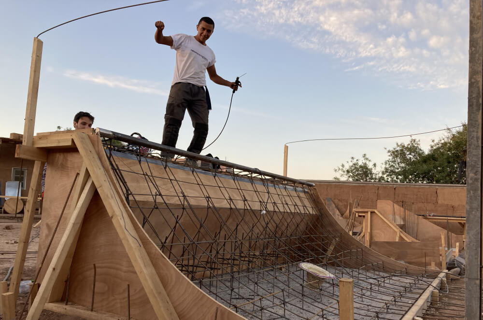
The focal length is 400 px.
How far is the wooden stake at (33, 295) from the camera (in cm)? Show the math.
Edges: (37, 282), (29, 309)
Actual span ≈ 20.1 cm
Apparent span = √((37 - 29)² + (309 - 282)²) = 28 px
Distance = focal length · actual span / apparent span = 400 · 20.1 / 28 = 287.1 cm
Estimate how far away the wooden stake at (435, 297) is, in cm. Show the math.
Edges: (435, 289), (434, 304)
Actual span ≈ 17.4 cm
Apparent span = √((435 - 434)² + (304 - 289)²) = 15 px
Distance = focal length · actual span / apparent span = 400 · 17.4 / 15 = 464.0 cm
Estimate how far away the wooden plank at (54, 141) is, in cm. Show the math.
Edges: (34, 143), (74, 141)
Actual span ≈ 29.1 cm
Apparent span = √((74 - 34)² + (143 - 141)²) = 40 px
Distance = focal length · actual span / apparent span = 400 · 29.1 / 40 = 291.0 cm
